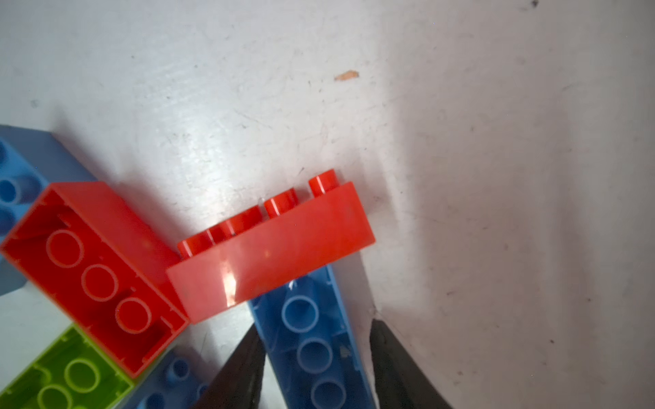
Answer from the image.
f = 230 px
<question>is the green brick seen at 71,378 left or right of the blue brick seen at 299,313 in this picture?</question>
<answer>left</answer>
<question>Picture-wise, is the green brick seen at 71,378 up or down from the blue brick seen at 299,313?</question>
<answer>down</answer>
